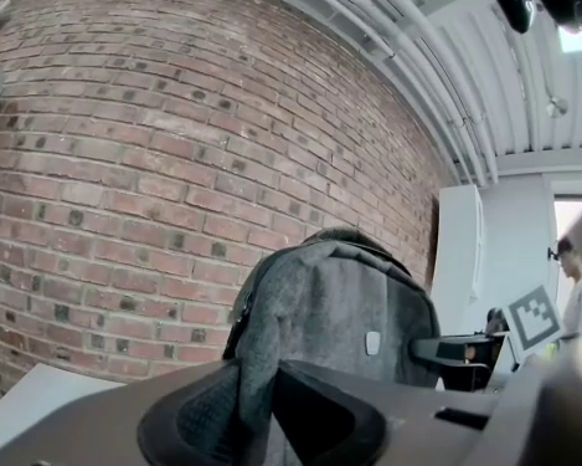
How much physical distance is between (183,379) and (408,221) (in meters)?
1.215

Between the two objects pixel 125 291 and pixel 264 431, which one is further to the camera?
pixel 125 291

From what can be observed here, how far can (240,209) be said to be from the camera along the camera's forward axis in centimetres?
49.4

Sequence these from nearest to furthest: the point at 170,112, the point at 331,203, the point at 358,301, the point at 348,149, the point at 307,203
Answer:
the point at 358,301, the point at 170,112, the point at 307,203, the point at 331,203, the point at 348,149

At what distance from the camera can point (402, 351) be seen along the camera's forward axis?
0.597 ft

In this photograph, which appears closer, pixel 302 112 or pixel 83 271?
pixel 83 271

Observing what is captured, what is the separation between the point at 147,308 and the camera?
34.0cm

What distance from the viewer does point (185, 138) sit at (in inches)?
16.86

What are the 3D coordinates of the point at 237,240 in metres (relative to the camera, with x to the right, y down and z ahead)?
(-0.140, 0.018, 0.483)

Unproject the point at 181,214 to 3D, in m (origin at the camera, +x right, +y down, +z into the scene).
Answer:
(-0.261, -0.053, 0.410)

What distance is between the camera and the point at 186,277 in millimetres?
404

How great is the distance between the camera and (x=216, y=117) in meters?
0.478

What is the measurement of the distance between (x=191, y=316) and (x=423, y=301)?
1.559 feet

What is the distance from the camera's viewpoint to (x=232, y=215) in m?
0.483

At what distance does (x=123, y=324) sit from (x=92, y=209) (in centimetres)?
29.1

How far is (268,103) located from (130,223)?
0.548m

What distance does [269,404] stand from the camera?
77 millimetres

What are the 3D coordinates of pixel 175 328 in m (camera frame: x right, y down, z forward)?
(-0.286, 0.235, 0.371)

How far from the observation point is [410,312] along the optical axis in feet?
0.640

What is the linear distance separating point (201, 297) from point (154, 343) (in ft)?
0.578

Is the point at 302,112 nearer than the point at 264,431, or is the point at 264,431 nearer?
the point at 264,431

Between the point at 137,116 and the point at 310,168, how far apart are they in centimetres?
53.7

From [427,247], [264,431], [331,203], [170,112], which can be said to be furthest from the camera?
[427,247]
